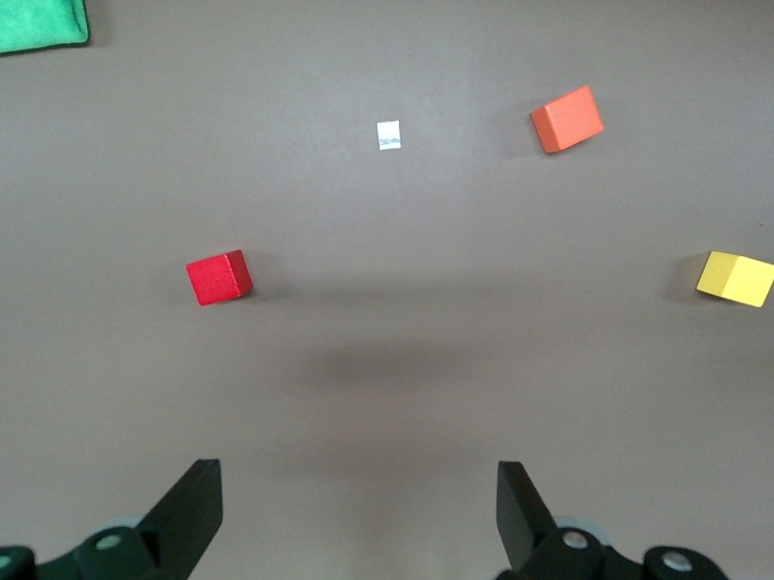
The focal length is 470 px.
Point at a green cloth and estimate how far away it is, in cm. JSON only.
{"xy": [44, 23], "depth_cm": 48.0}
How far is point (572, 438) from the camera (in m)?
0.615
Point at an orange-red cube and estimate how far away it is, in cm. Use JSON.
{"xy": [567, 119], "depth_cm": 47.7}
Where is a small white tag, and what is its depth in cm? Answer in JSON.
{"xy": [390, 135], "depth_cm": 52.7}
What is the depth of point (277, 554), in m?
0.648
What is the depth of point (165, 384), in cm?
59.0
